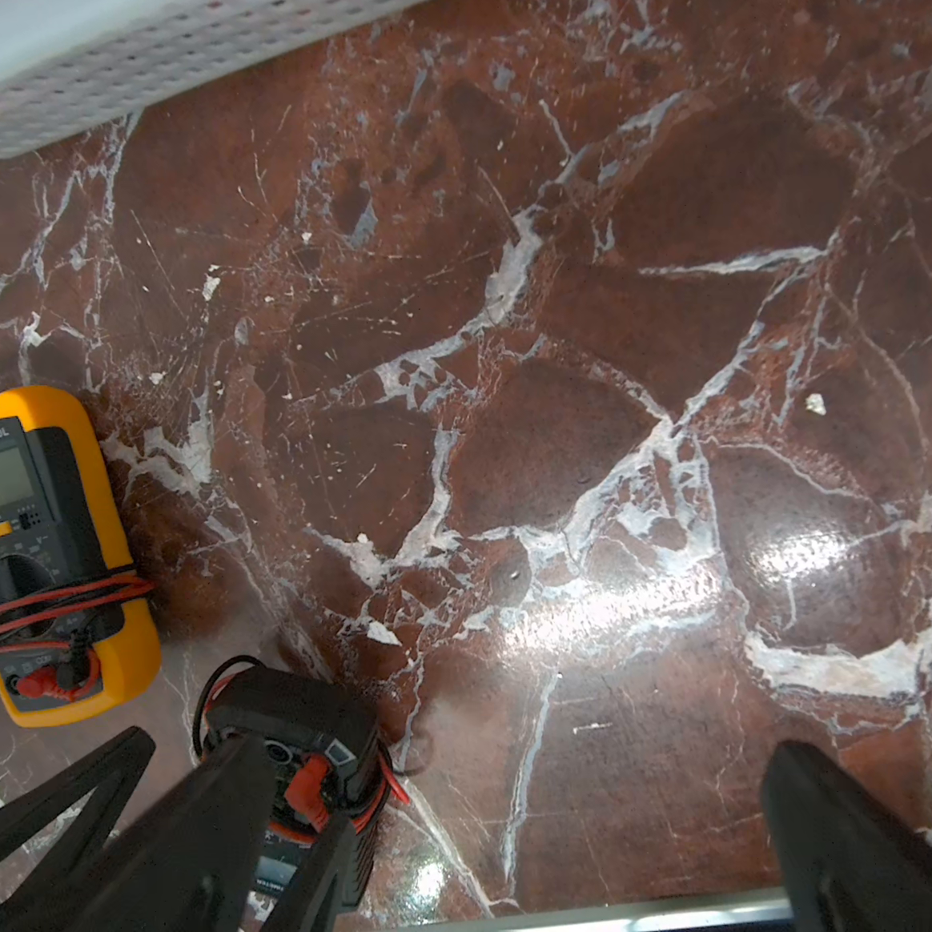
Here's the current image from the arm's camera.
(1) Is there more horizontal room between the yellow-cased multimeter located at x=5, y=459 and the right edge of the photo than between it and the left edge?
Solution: yes
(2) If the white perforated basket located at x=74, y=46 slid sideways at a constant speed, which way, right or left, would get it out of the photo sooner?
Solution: left
